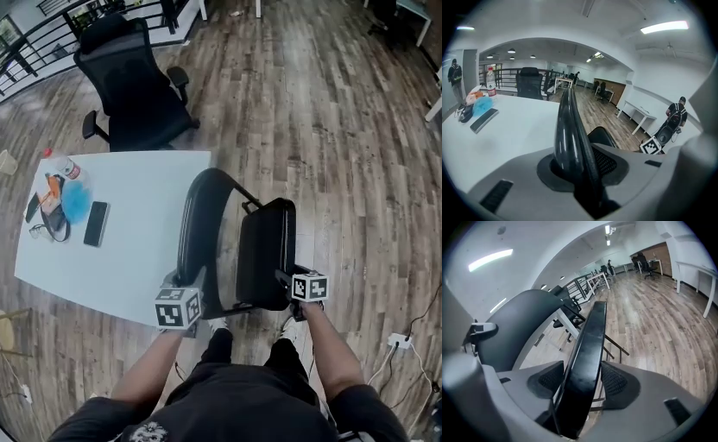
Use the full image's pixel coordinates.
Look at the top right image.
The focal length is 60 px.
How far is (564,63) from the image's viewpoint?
509.5cm

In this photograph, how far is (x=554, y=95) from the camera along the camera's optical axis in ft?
9.242

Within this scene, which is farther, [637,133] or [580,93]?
[580,93]

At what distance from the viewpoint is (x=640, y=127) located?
2158 mm

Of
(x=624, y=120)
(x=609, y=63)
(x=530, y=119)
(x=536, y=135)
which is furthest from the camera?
(x=609, y=63)

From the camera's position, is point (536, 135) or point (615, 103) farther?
point (615, 103)

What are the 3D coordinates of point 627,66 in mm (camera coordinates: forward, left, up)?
(2164, -2066, 1978)

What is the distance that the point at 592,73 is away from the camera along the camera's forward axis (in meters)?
5.698

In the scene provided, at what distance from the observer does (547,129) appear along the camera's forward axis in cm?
26.0

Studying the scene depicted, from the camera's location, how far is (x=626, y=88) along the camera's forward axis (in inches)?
114.73

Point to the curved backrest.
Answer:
(566,129)

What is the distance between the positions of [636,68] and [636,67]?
0.178 feet

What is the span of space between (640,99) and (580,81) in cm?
510.4

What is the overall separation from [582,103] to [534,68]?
2.155m

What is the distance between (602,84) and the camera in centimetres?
369.3

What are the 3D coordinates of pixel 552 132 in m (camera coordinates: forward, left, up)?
(0.253, 0.119, -0.091)

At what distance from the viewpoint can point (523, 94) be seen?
3.104 ft

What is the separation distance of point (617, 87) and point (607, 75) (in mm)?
1772
